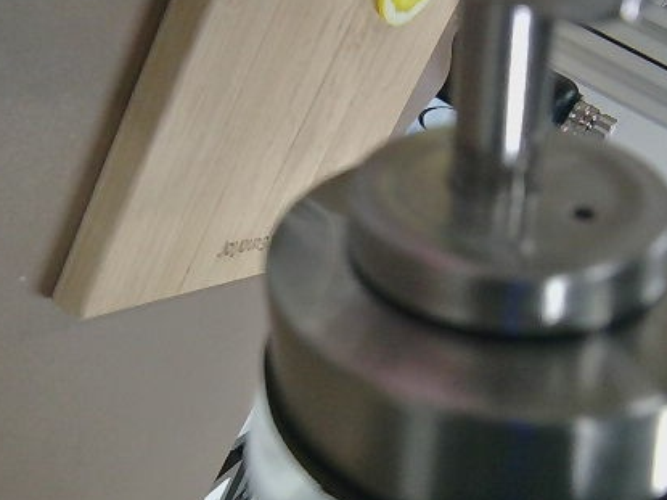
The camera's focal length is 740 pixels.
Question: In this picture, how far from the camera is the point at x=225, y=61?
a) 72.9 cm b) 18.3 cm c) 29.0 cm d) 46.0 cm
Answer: c

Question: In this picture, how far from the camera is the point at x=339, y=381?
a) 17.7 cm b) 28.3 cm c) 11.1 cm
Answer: a

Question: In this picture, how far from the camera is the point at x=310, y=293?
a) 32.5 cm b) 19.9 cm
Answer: b

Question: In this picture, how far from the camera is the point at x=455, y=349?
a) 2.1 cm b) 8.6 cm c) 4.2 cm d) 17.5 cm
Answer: d

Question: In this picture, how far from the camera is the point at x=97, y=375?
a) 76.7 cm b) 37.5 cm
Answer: b

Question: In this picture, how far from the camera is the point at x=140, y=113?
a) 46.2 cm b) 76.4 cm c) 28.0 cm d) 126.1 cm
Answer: c

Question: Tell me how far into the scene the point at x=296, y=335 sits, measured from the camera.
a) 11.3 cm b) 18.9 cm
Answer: b

